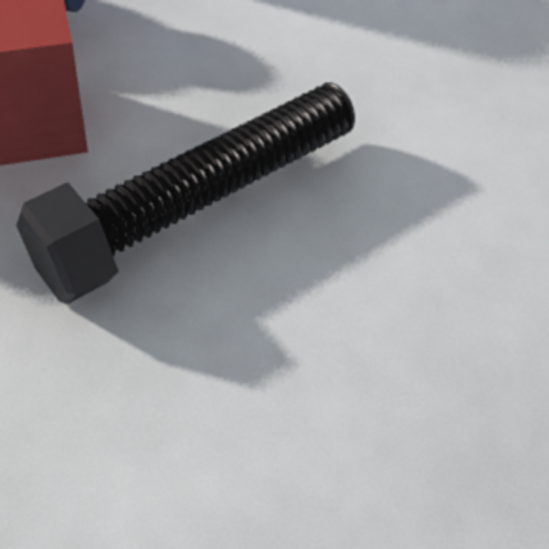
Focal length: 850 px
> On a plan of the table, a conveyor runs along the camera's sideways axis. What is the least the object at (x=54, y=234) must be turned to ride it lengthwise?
roughly 38 deg
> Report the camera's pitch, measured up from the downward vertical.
roughly 37 deg
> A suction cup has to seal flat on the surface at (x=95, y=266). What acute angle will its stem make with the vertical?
roughly 60 deg
